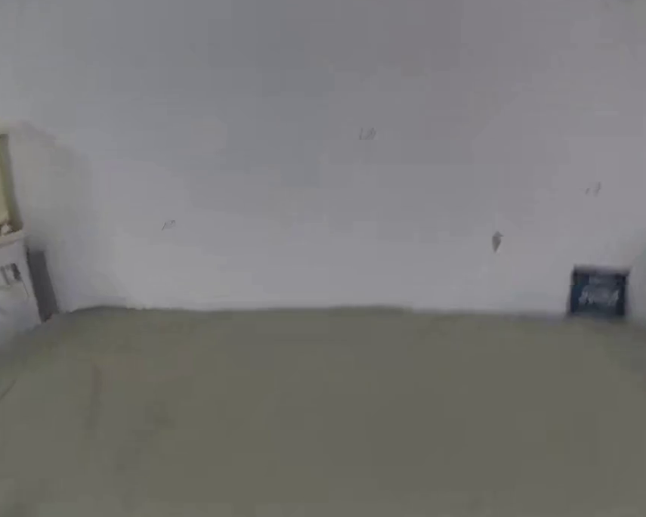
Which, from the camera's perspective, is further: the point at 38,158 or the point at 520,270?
the point at 38,158

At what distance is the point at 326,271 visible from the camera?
4.068 ft

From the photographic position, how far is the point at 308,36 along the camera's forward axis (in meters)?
1.125

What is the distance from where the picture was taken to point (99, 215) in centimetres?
139.5

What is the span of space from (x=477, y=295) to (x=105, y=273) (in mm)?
1244

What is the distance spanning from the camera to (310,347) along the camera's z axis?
0.908 meters

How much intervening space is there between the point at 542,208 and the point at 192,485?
3.480ft

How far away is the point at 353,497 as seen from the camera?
1.422 ft

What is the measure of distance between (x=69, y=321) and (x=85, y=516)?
3.359 ft

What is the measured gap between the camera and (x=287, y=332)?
1.012 m

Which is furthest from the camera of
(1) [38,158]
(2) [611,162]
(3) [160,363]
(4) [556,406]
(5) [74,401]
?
(1) [38,158]

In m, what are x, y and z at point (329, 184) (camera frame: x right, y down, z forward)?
(0.018, -0.208, 1.198)

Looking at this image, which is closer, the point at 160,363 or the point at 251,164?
the point at 160,363

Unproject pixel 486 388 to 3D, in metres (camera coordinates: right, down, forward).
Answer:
(0.282, 0.207, 0.677)

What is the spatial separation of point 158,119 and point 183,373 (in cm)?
85.6

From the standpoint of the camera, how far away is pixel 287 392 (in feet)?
2.299

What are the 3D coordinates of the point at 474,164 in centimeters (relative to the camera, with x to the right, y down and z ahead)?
(39.5, -26.3, 110.1)

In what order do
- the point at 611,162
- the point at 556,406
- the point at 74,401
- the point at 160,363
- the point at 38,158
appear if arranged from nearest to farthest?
the point at 556,406 < the point at 74,401 < the point at 160,363 < the point at 611,162 < the point at 38,158

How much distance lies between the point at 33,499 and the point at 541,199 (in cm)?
126.6

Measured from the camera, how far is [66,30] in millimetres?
1274

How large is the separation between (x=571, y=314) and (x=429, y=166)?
558 mm

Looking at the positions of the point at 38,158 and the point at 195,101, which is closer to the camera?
the point at 195,101

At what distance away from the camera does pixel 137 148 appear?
51.48 inches
